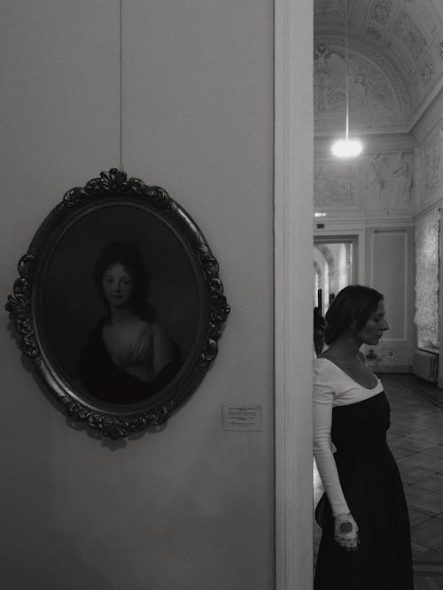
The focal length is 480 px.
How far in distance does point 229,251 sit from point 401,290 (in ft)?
38.9

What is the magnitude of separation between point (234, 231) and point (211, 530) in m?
1.36

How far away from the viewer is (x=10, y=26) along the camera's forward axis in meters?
2.31

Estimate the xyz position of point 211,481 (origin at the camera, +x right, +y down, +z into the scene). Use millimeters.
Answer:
(-46, 850, 2201)

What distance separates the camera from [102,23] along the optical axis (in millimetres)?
2252

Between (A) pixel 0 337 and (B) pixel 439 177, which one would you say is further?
(B) pixel 439 177

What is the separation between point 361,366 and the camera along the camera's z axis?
2.64 meters

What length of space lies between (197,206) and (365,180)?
12.1m

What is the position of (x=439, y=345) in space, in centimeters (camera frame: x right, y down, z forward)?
(490, 114, 1090)

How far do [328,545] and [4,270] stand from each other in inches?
82.4

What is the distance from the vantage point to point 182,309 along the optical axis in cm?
216

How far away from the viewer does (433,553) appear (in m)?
3.75

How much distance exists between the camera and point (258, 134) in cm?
216

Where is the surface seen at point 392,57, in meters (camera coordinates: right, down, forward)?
(4.50, -6.29, 12.77)

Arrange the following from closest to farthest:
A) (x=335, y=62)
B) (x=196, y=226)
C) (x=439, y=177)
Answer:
(x=196, y=226), (x=439, y=177), (x=335, y=62)

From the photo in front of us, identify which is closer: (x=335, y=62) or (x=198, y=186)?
(x=198, y=186)

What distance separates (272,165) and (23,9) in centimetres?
141

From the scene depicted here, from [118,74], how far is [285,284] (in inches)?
49.1

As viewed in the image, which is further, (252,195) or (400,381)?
(400,381)

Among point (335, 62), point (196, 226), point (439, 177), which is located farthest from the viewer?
point (335, 62)

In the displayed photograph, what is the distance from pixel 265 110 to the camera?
2.15 m

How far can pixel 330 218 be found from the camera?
43.4ft

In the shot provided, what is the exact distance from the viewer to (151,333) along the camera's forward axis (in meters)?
2.18
